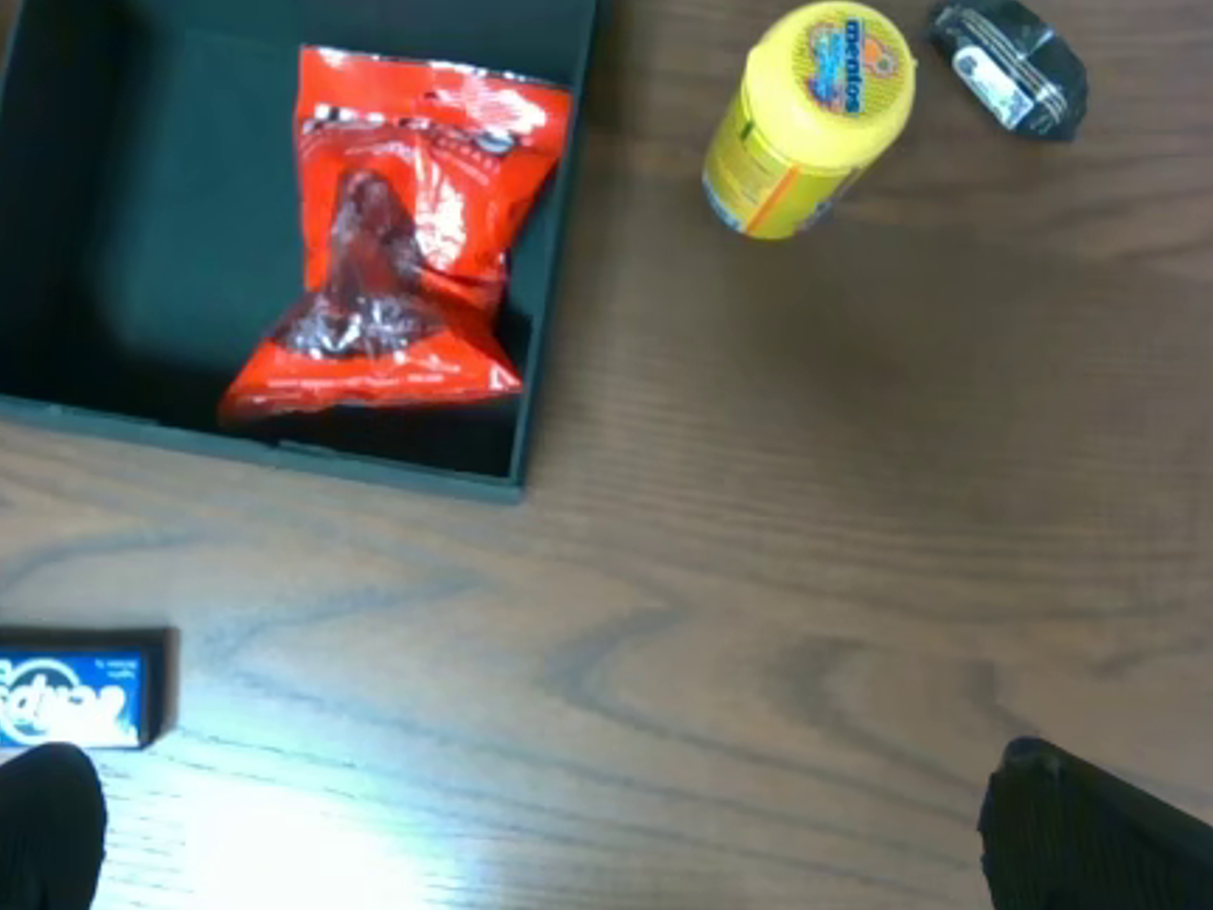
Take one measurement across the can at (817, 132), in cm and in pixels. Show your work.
Real size ~ 5.5 cm
Opposite edges: (748, 63), (861, 176)
Apparent size = sqrt((861 - 748)**2 + (176 - 63)**2) = 160 px
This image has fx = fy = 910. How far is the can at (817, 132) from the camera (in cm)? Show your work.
Distance from the camera = focal length * real size / apparent size = 910 * 5.5 / 160 = 31.3 cm
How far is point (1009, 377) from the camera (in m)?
0.388
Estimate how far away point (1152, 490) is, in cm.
38.5
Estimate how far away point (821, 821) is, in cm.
36.5
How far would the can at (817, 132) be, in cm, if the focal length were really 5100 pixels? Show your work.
Distance from the camera = focal length * real size / apparent size = 5100 * 5.5 / 160 = 175.3 cm
